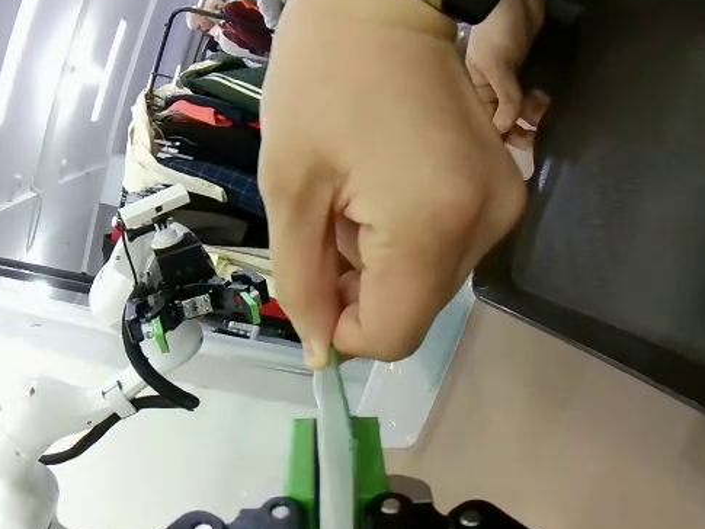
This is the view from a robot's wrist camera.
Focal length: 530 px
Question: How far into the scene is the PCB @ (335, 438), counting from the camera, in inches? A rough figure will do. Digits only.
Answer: 5

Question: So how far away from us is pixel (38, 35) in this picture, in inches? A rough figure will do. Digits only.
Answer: 113

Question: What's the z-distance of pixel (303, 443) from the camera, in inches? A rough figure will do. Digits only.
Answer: 5

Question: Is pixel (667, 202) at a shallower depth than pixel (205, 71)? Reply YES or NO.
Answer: YES

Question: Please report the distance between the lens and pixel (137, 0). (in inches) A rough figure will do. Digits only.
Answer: 188

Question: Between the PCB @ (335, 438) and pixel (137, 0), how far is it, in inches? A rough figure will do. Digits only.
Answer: 233

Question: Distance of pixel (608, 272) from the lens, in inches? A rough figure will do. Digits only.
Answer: 13

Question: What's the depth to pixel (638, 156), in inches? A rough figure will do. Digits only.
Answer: 12

